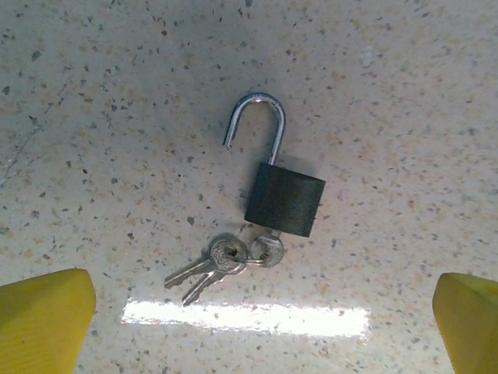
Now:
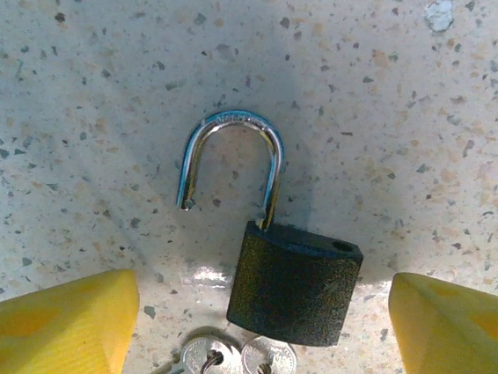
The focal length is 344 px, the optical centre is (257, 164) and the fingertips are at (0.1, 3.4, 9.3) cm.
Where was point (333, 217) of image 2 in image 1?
[308, 164]
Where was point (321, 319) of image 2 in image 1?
[302, 217]
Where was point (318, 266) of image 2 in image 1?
[303, 184]
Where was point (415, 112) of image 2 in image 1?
[353, 107]
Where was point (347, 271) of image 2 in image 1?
[317, 188]
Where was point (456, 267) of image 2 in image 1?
[374, 200]
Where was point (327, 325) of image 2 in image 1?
[305, 221]
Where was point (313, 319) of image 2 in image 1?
[297, 217]
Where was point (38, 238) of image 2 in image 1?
[125, 165]
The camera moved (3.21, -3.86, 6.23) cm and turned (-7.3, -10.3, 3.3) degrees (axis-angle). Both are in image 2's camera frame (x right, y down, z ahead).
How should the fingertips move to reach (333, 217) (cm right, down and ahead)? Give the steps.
In image 1: (308, 164)
Lens distortion: small
With the camera's turn undone = (308, 164) rotated by (7.3, 10.3, -3.3) degrees = (373, 114)
Parallax in y = 114 - 217 = -103 px
Pixels from centre = 114 - 164 = -50 px
Depth = (focal length * move down - pixels from centre * move ahead) / parallax = (344 * (-3.86) - (-50) * 6.23) / (-103) = (-1327.84 - (-311.5)) / (-103) = -1016.34 / (-103) = 9.9 cm
Right of the camera = (x - centre x) * depth / focal length = (333 - 257) * 9.9 / 344 = 2.2 cm
Down from the camera = (y - centre y) * depth / focal length = (217 - 164) * 9.9 / 344 = 1.5 cm
Offset = (right, down, depth) - fingertips = (2.2, 1.5, 9.9) - (0.1, 3.4, 9.3) = (2.1, -1.9, 0.6) cm
If I closed now, would that point be between the fingertips? maybe
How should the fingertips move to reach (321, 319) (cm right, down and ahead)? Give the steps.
In image 1: (302, 217)
Lens distortion: small
With the camera's turn undone = (302, 217) rotated by (7.3, 10.3, -3.3) degrees = (368, 169)
Parallax in y = 169 - 319 = -150 px
Pixels from centre = 169 - 164 = 5 px
Depth = (focal length * move down - pixels from centre * move ahead) / parallax = (344 * (-3.86) - 5 * 6.23) / (-150) = (-1327.84 - 31.15) / (-150) = -1358.99 / (-150) = 9.1 cm
Right of the camera = (x - centre x) * depth / focal length = (321 - 257) * 9.1 / 344 = 1.7 cm
Down from the camera = (y - centre y) * depth / focal length = (319 - 164) * 9.1 / 344 = 4.1 cm
Offset = (right, down, depth) - fingertips = (1.7, 4.1, 9.1) - (0.1, 3.4, 9.3) = (1.6, 0.7, -0.2) cm
If I closed now, would that point be between the fingertips? yes
